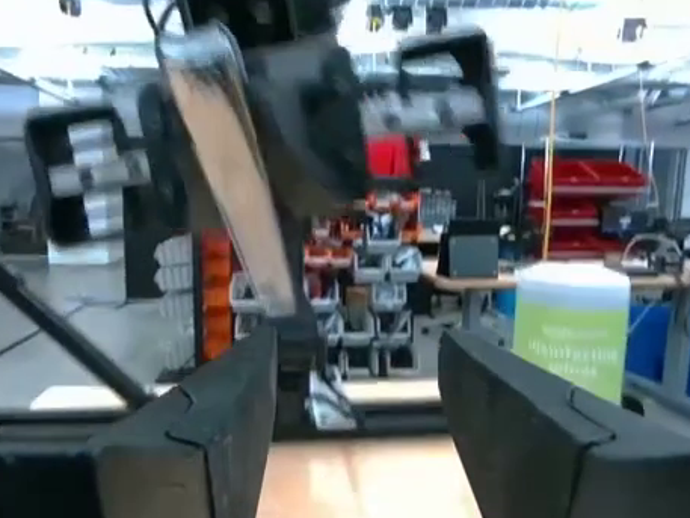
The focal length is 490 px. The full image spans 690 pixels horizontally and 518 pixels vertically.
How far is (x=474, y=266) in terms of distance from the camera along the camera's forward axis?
216.6 centimetres

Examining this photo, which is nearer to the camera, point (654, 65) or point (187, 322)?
point (187, 322)

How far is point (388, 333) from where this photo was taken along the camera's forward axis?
2.238m

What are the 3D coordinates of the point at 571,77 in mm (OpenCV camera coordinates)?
(1962, -1581, 4413)

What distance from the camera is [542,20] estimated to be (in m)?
4.141

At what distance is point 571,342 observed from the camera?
494 mm

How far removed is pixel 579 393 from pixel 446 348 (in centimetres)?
3.0

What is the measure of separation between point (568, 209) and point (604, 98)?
1456 mm

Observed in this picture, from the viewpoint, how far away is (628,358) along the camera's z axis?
304.0 centimetres

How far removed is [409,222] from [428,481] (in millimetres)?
1737

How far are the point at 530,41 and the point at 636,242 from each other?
2399mm

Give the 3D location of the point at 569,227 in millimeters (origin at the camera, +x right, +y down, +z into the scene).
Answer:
(1650, -234, 3742)

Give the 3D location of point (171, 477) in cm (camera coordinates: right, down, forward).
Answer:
(-1.7, 2.2, 4.7)

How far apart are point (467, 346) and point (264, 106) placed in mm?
84

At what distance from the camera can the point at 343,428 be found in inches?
22.75

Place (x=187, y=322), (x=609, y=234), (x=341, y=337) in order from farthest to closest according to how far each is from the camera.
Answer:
(x=609, y=234)
(x=187, y=322)
(x=341, y=337)

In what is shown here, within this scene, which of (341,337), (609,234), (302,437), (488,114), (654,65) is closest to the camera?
(488,114)

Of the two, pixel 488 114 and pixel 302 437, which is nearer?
pixel 488 114

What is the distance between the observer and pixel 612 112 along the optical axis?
14.873ft

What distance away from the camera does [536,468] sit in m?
0.070

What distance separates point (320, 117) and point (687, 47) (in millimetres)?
5336

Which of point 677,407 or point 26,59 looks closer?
point 677,407

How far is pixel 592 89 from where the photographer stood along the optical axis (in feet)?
14.695
